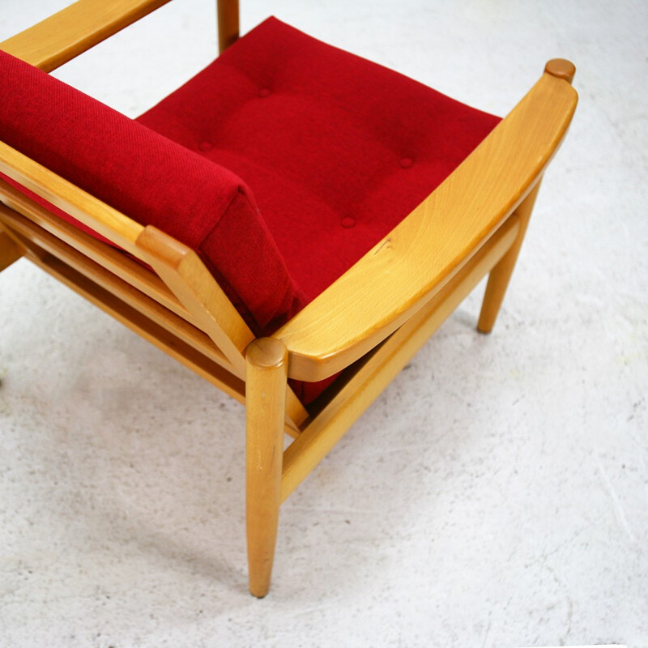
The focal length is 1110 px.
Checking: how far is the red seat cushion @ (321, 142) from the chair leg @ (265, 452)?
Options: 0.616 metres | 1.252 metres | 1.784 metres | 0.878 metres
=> 0.616 metres
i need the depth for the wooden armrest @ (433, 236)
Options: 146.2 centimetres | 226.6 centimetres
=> 146.2 centimetres
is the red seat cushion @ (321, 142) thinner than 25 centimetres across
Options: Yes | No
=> No
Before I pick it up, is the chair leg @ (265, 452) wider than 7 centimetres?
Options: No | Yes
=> No
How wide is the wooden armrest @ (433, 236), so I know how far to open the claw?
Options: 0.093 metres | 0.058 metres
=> 0.093 metres
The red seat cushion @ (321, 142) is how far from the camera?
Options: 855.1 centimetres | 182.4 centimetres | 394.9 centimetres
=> 182.4 centimetres
